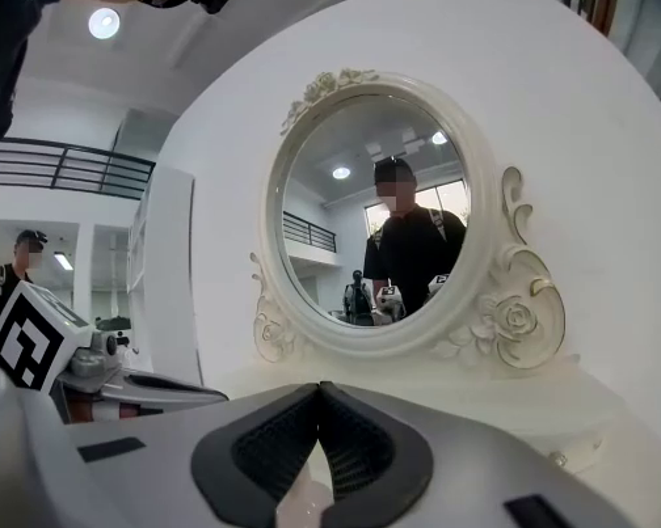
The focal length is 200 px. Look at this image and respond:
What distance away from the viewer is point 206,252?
80.4cm

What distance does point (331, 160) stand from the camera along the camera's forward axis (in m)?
0.473

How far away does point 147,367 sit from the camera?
0.711 m

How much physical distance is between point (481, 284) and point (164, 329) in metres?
1.175

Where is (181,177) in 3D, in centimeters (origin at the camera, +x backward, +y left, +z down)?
(-97.9, 87.7, -54.2)

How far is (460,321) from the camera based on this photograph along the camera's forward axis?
0.867ft

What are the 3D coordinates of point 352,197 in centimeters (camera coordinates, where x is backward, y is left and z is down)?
(-43.4, -4.8, -14.9)

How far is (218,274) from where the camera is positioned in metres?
0.705

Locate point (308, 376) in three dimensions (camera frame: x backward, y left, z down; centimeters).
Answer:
(-40.2, 4.7, 25.4)

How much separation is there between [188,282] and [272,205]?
75.2cm

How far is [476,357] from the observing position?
0.245 meters

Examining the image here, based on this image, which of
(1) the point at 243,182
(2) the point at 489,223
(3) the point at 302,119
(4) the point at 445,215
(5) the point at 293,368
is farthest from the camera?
(1) the point at 243,182

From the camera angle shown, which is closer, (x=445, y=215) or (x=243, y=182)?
(x=445, y=215)

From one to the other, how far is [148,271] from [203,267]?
0.303m

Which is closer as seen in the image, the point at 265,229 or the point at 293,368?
the point at 293,368

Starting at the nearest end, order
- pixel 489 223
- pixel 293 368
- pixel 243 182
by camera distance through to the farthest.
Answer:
pixel 489 223
pixel 293 368
pixel 243 182

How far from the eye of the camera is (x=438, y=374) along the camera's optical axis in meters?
0.272

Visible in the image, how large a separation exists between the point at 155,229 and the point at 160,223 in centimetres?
4.8

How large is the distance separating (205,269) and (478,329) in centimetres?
96.1

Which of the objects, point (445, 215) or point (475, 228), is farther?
point (445, 215)

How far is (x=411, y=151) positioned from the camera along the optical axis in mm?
362

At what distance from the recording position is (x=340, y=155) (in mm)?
461

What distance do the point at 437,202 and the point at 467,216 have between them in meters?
0.059
